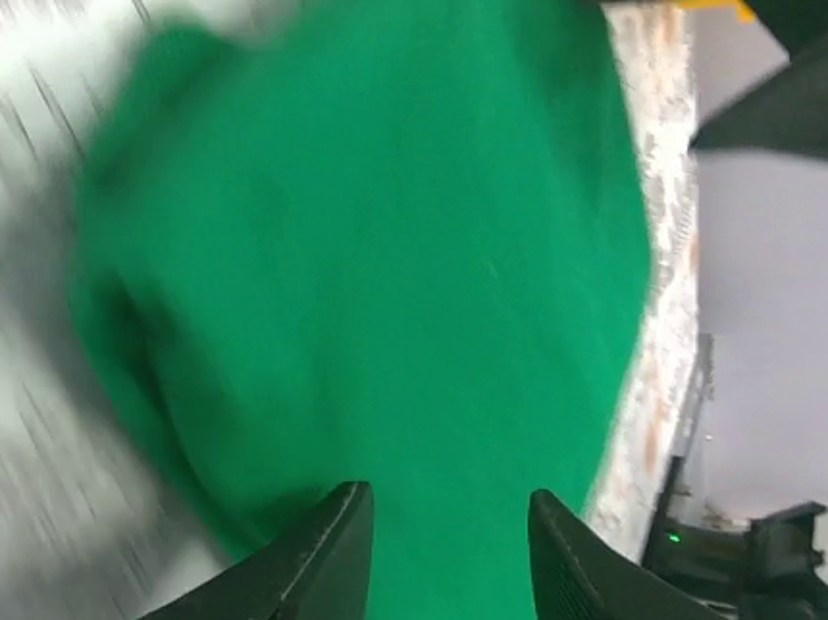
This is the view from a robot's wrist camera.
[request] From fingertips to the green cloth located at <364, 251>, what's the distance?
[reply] 56 mm
